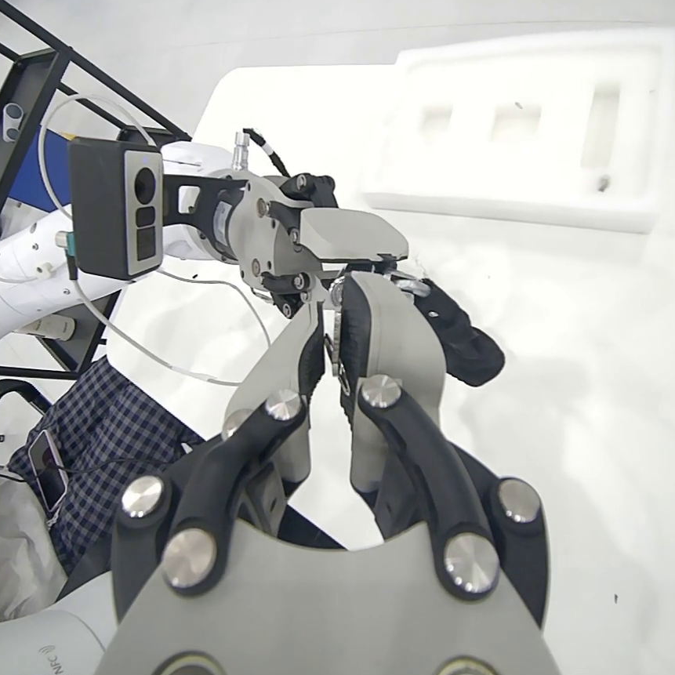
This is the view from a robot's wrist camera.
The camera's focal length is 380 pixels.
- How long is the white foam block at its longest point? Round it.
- Around 30 centimetres
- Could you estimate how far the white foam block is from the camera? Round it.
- Around 40 centimetres
